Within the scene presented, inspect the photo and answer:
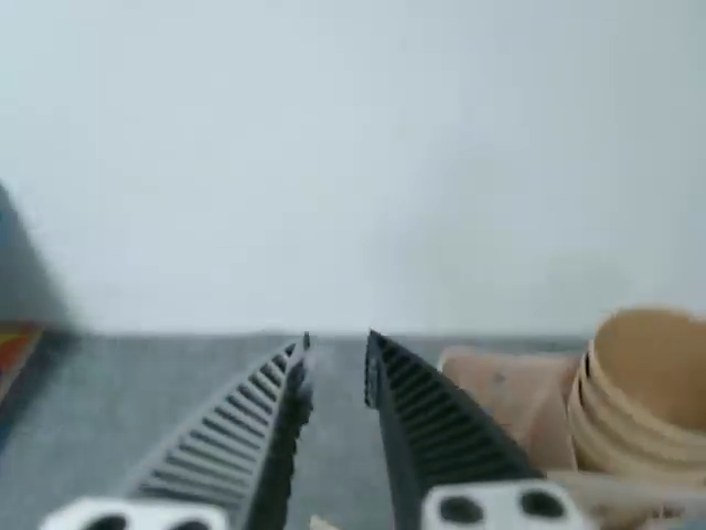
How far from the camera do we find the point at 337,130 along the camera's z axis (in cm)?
37.0

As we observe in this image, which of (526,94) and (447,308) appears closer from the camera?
(526,94)

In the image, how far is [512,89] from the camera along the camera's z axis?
1.145ft

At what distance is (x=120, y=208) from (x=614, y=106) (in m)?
0.391

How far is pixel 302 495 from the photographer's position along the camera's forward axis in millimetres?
387

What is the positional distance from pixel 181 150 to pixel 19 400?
0.280 meters

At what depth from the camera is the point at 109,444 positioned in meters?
0.420

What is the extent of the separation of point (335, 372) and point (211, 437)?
15.22 inches

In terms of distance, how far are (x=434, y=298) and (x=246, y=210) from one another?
0.652 ft

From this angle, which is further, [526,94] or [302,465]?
[302,465]

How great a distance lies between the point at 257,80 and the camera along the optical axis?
34.6 cm

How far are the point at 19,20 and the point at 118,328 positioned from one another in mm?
298

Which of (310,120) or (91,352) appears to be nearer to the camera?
(310,120)

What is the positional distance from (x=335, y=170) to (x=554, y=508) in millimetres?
340

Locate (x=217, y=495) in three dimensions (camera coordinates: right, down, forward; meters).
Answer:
(-0.021, 0.036, 0.079)

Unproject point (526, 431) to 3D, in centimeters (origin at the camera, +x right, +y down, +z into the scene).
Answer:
(11.9, 11.1, 33.8)

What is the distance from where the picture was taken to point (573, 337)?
50.5 cm

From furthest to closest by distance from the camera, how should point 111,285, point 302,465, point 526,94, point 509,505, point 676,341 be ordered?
point 111,285 → point 302,465 → point 526,94 → point 676,341 → point 509,505

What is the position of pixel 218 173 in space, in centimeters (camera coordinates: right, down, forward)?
(-10.5, -7.3, 39.6)

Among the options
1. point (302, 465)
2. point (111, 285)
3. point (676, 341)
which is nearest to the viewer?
point (676, 341)

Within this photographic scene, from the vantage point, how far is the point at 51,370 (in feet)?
1.564

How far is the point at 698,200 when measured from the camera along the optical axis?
40.8 centimetres

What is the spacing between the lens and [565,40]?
327mm
